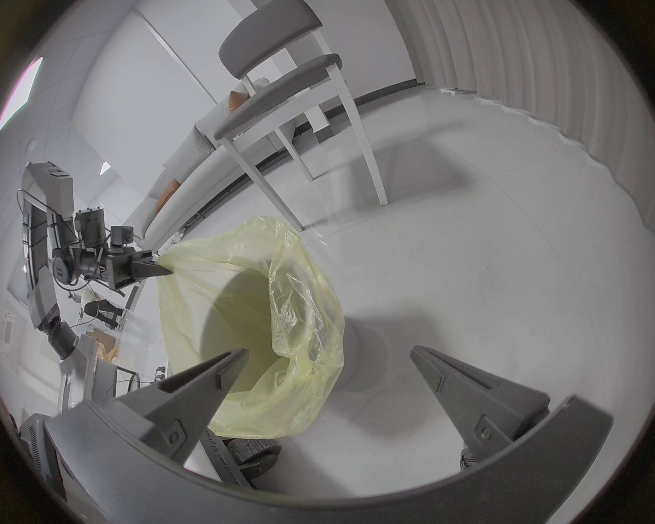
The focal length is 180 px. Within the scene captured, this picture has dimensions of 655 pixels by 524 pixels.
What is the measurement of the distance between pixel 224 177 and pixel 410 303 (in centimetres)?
159.5

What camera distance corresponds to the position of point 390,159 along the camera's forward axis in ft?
2.172

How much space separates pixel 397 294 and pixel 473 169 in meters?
0.507

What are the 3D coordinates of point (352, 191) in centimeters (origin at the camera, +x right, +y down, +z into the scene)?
(10.3, -27.5, 65.5)

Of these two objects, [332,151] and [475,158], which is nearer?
[475,158]

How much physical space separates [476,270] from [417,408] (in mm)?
309

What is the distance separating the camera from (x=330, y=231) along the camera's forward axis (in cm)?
59.3

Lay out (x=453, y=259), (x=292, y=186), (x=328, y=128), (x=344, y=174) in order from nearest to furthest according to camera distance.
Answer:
1. (x=453, y=259)
2. (x=344, y=174)
3. (x=292, y=186)
4. (x=328, y=128)

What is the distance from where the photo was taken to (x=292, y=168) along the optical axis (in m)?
1.128

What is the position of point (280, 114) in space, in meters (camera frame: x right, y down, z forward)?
(-0.110, -0.355, 0.337)

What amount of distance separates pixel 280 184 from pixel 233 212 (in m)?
0.464

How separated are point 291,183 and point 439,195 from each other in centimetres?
80.0

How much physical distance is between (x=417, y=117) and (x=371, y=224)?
905 millimetres

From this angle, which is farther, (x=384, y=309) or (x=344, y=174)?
(x=344, y=174)

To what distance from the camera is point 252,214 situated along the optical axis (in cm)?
101.6

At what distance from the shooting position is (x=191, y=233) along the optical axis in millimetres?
1622

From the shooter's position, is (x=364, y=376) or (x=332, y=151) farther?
(x=332, y=151)

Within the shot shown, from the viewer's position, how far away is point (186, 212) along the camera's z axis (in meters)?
1.457

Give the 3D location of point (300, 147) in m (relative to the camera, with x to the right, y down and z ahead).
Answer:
(-0.224, -0.996, 1.351)

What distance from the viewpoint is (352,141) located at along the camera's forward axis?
3.121 feet

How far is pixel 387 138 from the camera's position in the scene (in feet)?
2.578

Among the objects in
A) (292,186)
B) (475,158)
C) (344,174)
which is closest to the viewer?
(475,158)

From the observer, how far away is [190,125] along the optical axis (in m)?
1.248
